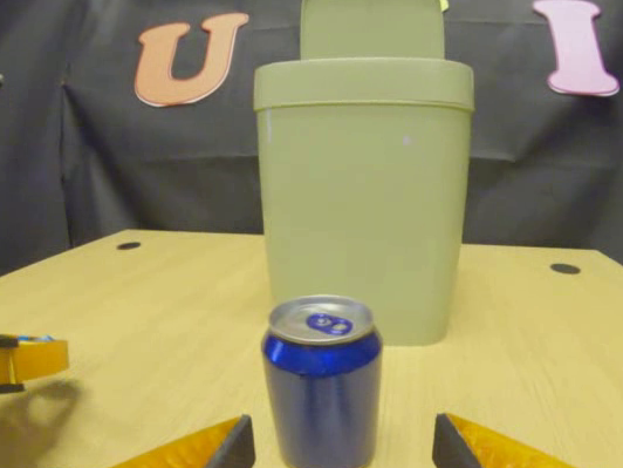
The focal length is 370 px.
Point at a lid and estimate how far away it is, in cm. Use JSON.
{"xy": [317, 320], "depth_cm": 19.4}
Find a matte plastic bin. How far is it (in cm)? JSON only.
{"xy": [364, 106], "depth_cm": 29.2}
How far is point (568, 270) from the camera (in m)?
0.59
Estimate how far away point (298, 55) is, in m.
0.75
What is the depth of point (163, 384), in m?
0.29
